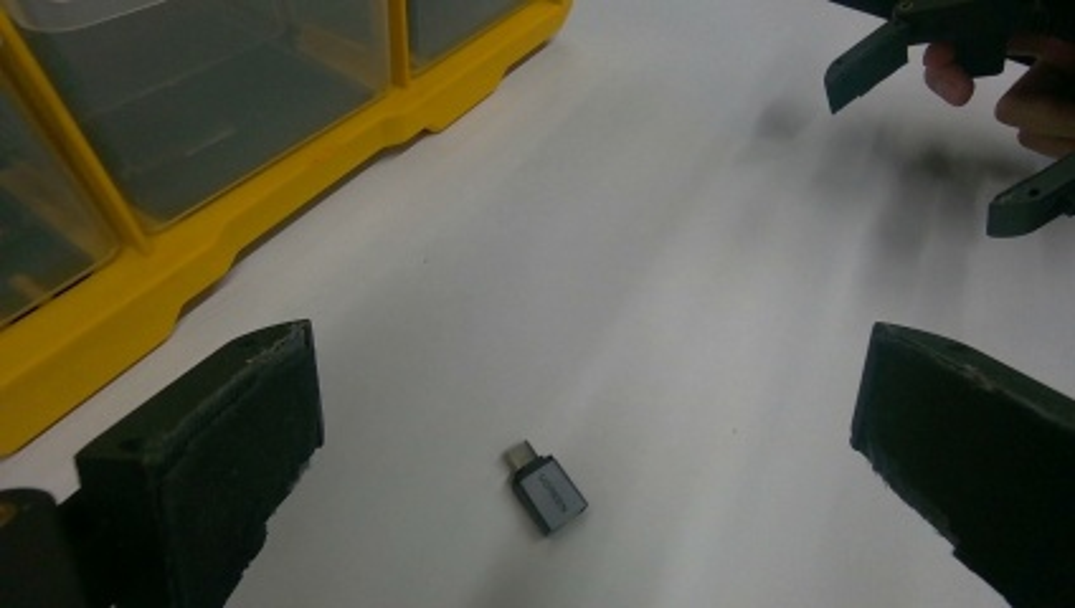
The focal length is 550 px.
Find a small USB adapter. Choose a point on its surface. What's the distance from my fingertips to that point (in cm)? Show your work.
Where the fingertips would meet: pixel (584, 340), depth ≈ 11.4 cm
Small USB adapter: pixel (551, 497), depth ≈ 15.8 cm
Ahead = object depth - fingertip depth = 15.8 - 11.4 = 4.4 cm
Right of the fingertips ≈ -0.6 cm
Down from the fingertips ≈ 4.8 cm
Straight-line distance = √(ahead² + right² + down²) = √(4.4² + (-0.6)² + 4.8²) = 6.5 cm
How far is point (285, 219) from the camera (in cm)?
21.6
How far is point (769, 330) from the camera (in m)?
0.22
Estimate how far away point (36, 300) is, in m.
0.15
